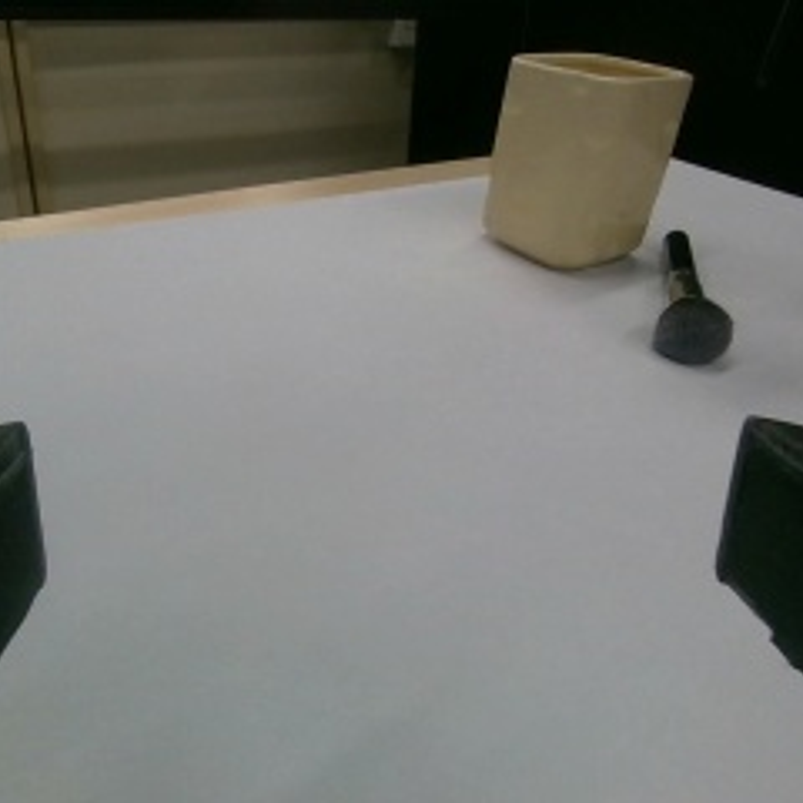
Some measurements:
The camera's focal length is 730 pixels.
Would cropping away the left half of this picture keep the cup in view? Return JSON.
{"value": "yes"}
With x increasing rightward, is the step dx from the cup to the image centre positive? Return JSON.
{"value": "no"}
